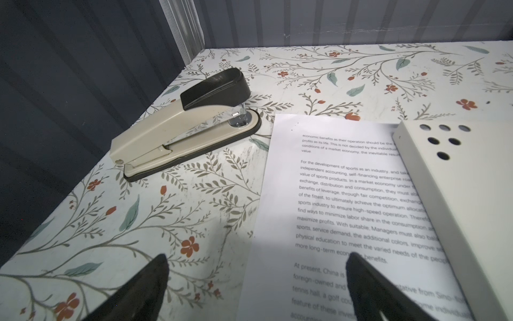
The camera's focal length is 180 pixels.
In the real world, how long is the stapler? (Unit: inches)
5.5 in.
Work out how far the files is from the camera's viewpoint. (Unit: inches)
5.9 in.
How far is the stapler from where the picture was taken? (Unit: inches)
6.9 in.
